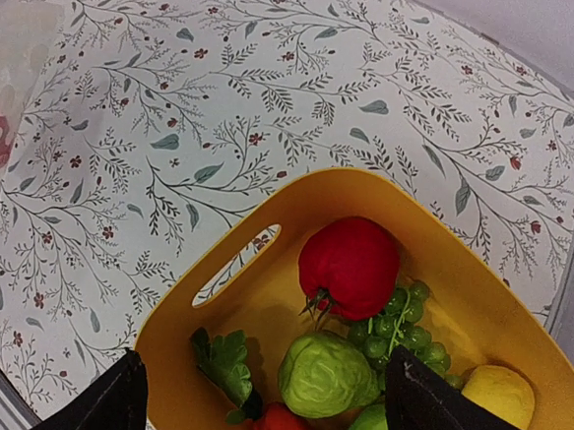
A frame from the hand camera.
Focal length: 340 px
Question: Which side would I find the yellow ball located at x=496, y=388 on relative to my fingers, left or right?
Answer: right

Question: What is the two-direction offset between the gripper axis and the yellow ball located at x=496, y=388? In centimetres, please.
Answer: right by 17.6 / down by 11.9

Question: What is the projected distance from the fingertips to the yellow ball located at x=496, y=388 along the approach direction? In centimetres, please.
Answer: 3.8

